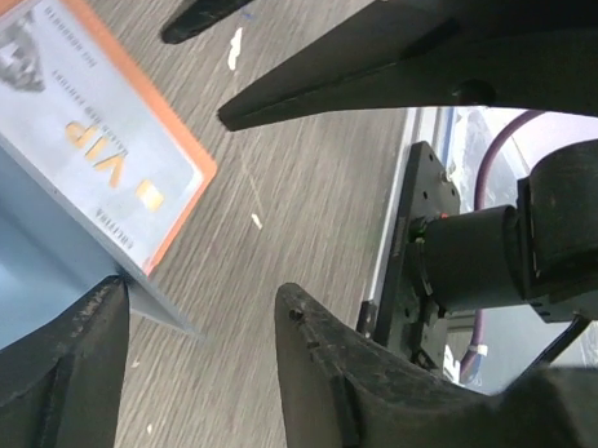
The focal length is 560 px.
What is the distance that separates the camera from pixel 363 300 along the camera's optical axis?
13.31 inches

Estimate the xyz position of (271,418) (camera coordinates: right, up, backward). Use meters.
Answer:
(-0.013, -0.087, -0.249)

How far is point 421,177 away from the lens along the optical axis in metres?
0.419

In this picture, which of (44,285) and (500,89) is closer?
(500,89)

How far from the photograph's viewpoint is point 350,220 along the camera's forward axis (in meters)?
0.344

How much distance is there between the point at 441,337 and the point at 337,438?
31.9 cm

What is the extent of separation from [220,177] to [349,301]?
11.6cm

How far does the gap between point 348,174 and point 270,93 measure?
0.639 feet

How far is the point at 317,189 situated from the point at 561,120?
1.421 feet

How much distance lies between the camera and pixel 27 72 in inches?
6.75

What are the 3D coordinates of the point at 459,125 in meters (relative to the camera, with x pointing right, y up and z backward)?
(0.141, 0.088, -0.530)

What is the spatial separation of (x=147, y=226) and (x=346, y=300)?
152 millimetres

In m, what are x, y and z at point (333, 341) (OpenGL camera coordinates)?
(0.006, -0.020, -0.099)

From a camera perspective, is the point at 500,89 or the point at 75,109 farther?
the point at 75,109

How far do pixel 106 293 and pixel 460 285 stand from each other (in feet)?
0.912

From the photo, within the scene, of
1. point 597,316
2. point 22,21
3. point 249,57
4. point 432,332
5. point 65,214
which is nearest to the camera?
point 65,214

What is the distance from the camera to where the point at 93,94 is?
0.191 metres

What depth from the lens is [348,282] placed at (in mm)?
327

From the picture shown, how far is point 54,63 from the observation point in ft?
0.591

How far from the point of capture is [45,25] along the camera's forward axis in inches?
7.12

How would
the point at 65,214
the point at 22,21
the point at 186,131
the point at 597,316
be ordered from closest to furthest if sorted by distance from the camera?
1. the point at 65,214
2. the point at 22,21
3. the point at 186,131
4. the point at 597,316

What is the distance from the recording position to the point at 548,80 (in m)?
0.118

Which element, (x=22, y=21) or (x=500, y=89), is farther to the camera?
(x=22, y=21)
